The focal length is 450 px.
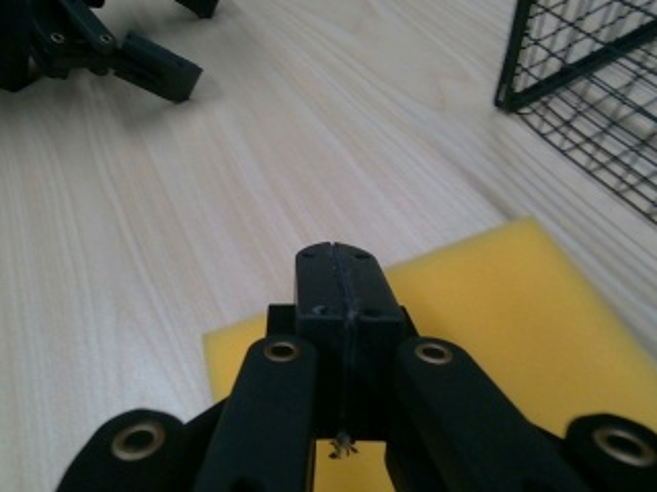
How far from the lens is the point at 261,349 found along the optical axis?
0.070 m

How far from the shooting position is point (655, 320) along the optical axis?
15.0 cm

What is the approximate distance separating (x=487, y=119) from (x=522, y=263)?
2.85 inches

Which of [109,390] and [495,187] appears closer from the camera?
[109,390]

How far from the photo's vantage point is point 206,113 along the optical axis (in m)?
0.236

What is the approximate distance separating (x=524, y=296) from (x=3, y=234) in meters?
0.238

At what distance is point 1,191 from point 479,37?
0.875 feet

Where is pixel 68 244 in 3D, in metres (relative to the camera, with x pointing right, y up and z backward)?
(-0.123, 0.000, -0.200)

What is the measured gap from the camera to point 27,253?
0.202m

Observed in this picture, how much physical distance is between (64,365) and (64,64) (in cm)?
13.7

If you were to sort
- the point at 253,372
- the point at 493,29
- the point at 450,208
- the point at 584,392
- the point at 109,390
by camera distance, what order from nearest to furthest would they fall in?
the point at 253,372 < the point at 584,392 < the point at 109,390 < the point at 450,208 < the point at 493,29

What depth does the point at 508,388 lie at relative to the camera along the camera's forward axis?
141 mm

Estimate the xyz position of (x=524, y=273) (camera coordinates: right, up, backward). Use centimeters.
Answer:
(6.9, -1.0, -16.4)

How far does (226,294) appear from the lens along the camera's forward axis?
175mm

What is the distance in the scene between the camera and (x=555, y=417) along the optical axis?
12.0 cm

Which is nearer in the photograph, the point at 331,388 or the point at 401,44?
the point at 331,388

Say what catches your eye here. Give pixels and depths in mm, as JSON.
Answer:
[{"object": "sponge", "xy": [512, 308], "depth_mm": 158}]

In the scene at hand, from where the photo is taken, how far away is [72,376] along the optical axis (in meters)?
0.165
